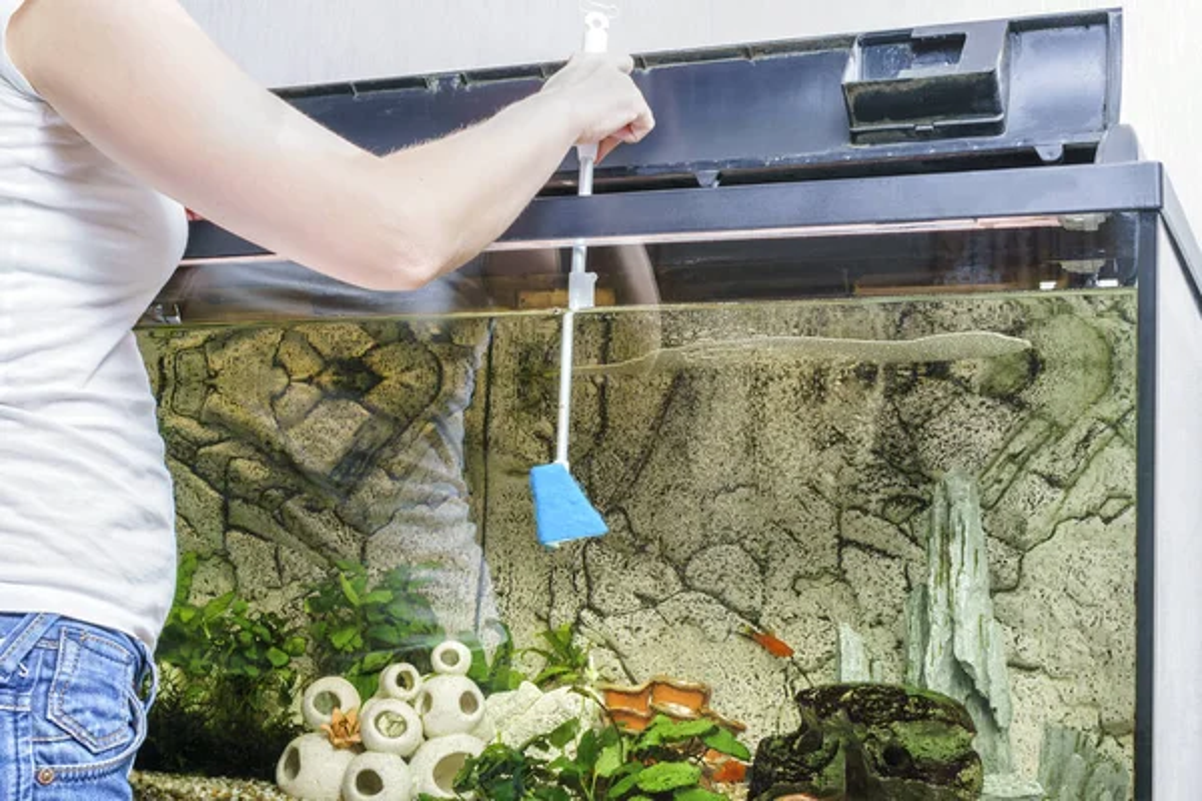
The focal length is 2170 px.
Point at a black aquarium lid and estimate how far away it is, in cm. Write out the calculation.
Pixel: (804, 101)
Endpoints: (305, 113), (1116, 83)
Span in pixels = sqrt((1116 - 305)**2 + (113 - 83)**2) = 812 px
Real span ~ 98.4 cm
Distance from the camera = focal length * real span / span in pixels = 2170 * 98.4 / 812 = 263.0 cm
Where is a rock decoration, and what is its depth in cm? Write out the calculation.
Pixel: (962, 623)
Endpoints: (946, 475), (990, 771)
Span in pixels = sqrt((990 - 946)**2 + (771 - 475)**2) = 299 px
Real span ~ 32.6 cm
Distance from the camera = focal length * real span / span in pixels = 2170 * 32.6 / 299 = 236.6 cm
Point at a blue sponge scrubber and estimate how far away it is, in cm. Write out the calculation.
Pixel: (561, 507)
Endpoints: (537, 467), (581, 537)
Span in pixels = sqrt((581 - 537)**2 + (537 - 467)**2) = 83 px
Real span ~ 9.3 cm
Distance from the camera = focal length * real span / span in pixels = 2170 * 9.3 / 83 = 243.1 cm
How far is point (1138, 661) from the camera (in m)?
2.229
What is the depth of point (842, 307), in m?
2.386
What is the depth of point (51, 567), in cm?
195.5
